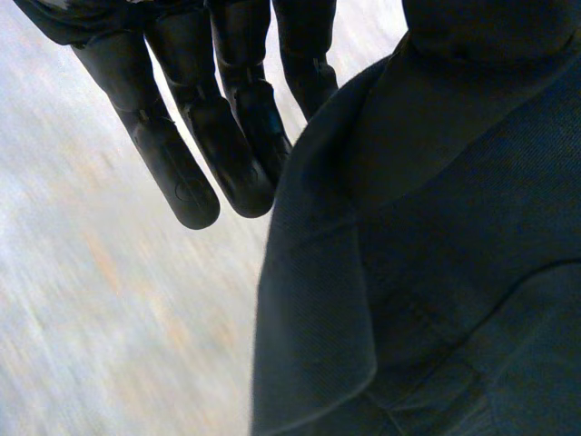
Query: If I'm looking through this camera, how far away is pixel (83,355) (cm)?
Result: 49.0 centimetres
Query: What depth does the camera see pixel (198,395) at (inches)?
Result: 19.0 inches
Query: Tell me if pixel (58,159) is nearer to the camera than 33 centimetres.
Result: no
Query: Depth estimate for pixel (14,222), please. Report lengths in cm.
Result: 53.8 centimetres
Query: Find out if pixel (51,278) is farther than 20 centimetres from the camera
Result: yes
